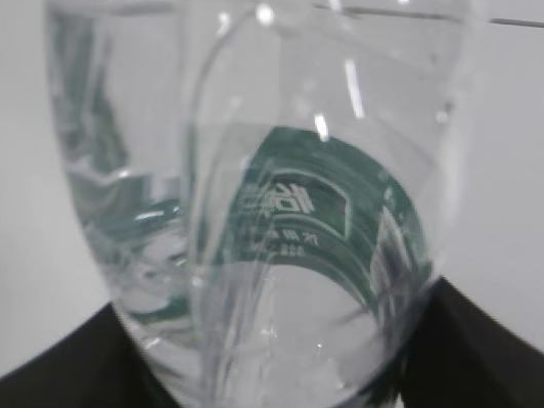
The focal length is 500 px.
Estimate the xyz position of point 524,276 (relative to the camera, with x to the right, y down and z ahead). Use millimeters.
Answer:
(143, 41, 285)

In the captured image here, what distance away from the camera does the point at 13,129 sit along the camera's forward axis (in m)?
0.243

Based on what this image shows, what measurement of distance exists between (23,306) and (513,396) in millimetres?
255

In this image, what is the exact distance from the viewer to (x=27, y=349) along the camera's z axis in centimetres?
27.2

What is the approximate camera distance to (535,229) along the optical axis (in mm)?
283

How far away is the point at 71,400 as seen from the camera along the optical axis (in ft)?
0.222

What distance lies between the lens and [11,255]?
0.822 ft

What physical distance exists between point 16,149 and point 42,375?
0.202 meters

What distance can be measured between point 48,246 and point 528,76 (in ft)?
0.945

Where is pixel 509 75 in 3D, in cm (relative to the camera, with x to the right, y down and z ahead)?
(13.9, -7.5, 28.7)

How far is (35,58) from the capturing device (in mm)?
255

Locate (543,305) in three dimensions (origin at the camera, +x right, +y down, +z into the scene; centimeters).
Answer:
(15.3, 5.7, 28.3)

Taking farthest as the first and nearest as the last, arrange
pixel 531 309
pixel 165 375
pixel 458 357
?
pixel 531 309 → pixel 165 375 → pixel 458 357

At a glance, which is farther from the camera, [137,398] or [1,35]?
[1,35]

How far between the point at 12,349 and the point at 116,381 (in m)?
0.218

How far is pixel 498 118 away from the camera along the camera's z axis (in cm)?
28.7

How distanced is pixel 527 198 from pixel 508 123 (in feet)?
0.147

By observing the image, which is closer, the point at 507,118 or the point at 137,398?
the point at 137,398

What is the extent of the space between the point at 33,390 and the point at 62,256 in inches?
9.74

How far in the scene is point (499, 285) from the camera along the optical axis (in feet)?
0.941

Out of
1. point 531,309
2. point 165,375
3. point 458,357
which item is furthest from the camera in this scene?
point 531,309

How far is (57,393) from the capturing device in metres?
0.070

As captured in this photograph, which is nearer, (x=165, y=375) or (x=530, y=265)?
(x=165, y=375)
